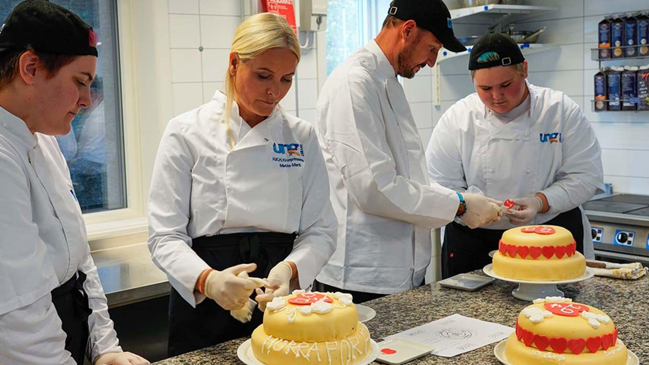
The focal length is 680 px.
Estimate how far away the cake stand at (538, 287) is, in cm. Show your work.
Edges: (482, 271), (594, 275)
Physical span: about 28.6 cm
Apparent span = sqrt((594 - 482)^2 + (275 - 271)^2) = 112 px
Distance from the camera = focal length * physical span / apparent span = 680 * 28.6 / 112 = 173.6 cm
